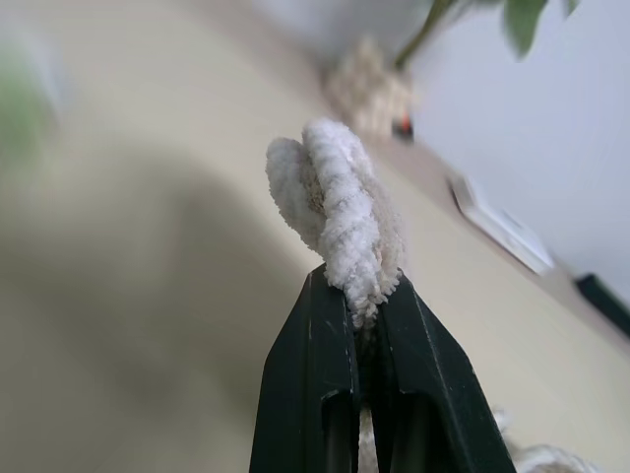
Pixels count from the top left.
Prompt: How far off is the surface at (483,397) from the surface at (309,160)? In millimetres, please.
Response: The vector from the surface at (309,160) to the surface at (483,397) has a length of 67 mm.

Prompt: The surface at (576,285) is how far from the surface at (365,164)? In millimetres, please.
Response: In the real scene, the surface at (365,164) and the surface at (576,285) are separated by 796 mm, point to point.

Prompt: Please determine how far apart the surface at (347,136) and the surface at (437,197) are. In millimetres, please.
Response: Going straight from the surface at (347,136) to the surface at (437,197) covers 437 mm.

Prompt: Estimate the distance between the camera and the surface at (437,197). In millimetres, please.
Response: In this image, the depth of the surface at (437,197) is roughly 516 mm.

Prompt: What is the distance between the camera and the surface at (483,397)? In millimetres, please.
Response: Looking through the camera, the surface at (483,397) is about 61 mm away.

